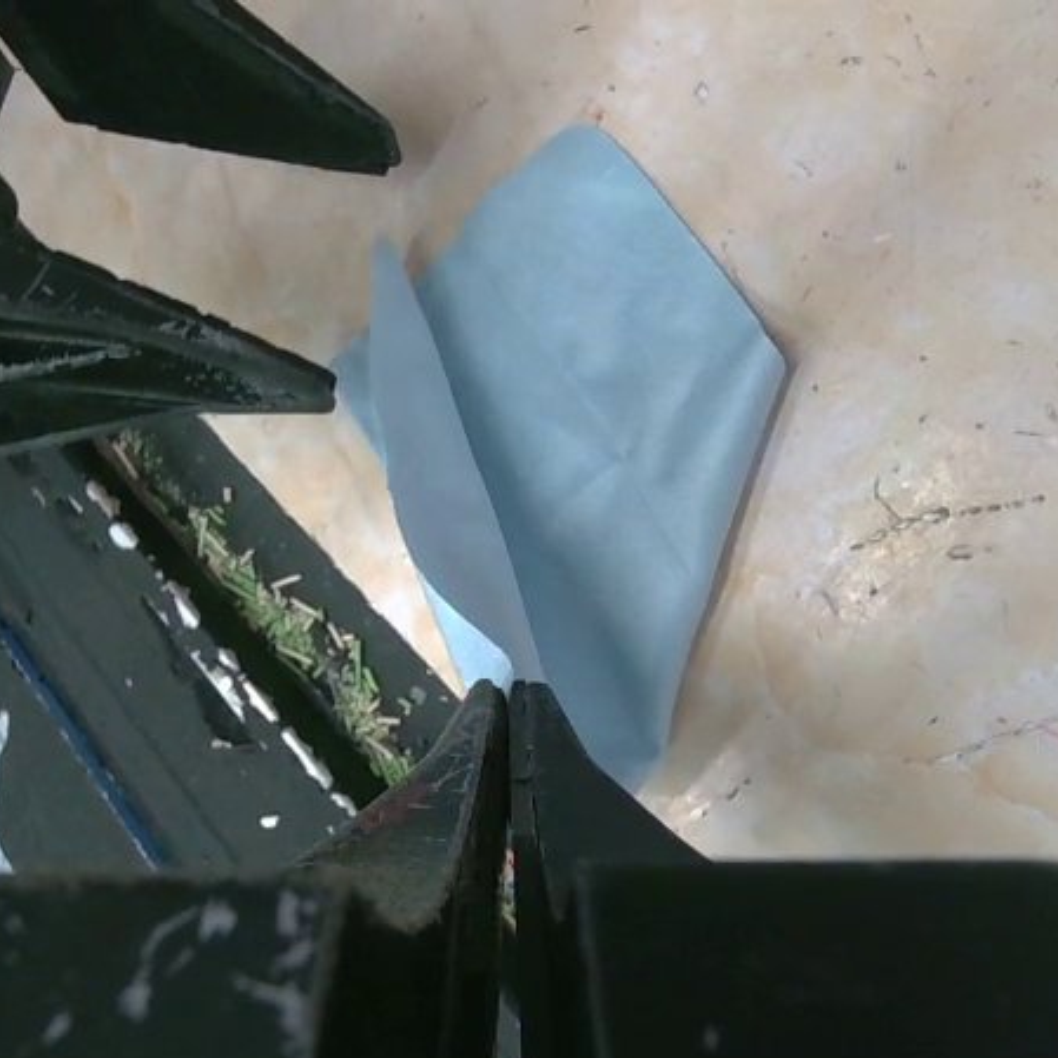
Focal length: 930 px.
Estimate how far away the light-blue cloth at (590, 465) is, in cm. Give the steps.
Actual span: about 7.9 cm
Endpoints: (423, 569), (776, 351)
Span in pixels = sqrt((776 - 423)^2 + (569 - 351)^2) = 415 px
Distance = focal length * actual span / span in pixels = 930 * 7.9 / 415 = 17.7 cm
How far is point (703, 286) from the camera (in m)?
0.181
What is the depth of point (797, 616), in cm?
17.4
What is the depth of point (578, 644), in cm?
18.3
